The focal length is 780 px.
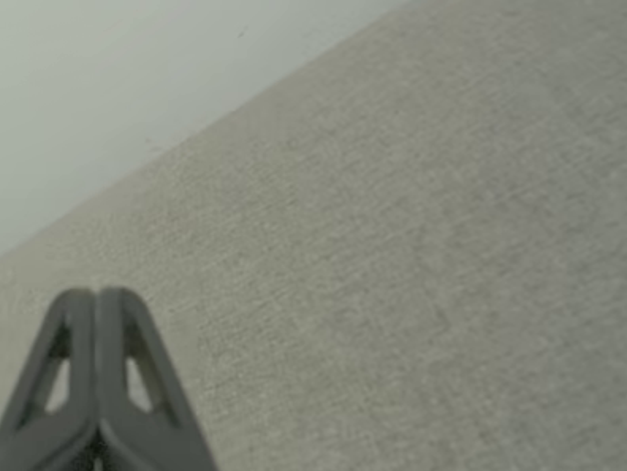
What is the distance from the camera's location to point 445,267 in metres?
0.256

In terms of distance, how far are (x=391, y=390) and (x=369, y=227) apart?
0.074m

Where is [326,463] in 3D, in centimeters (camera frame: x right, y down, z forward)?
(0.3, 6.2, 22.0)

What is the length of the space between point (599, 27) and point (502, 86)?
3.7cm

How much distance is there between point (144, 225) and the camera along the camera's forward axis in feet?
1.240

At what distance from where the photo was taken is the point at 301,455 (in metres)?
0.225

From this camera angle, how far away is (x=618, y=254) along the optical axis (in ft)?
0.762

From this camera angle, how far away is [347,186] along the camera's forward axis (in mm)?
314

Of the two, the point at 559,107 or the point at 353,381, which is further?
the point at 559,107

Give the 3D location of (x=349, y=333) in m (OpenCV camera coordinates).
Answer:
(0.010, 0.030, 0.253)

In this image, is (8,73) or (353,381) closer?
(353,381)

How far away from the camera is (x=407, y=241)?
272mm

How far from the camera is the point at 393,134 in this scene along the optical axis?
327 millimetres

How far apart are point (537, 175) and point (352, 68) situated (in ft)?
0.496

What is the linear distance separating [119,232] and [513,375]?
22.9cm

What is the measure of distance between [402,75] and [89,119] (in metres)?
0.311

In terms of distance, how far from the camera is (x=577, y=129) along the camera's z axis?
0.276 meters

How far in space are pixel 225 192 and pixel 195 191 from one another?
0.024 meters

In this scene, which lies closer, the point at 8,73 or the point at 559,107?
the point at 559,107

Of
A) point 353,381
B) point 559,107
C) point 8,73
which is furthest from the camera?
point 8,73

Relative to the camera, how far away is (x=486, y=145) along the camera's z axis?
0.292 meters

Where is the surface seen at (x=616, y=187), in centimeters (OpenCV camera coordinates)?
(8.3, -1.3, 25.0)

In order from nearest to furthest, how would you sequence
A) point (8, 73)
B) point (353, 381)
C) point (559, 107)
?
point (353, 381) < point (559, 107) < point (8, 73)
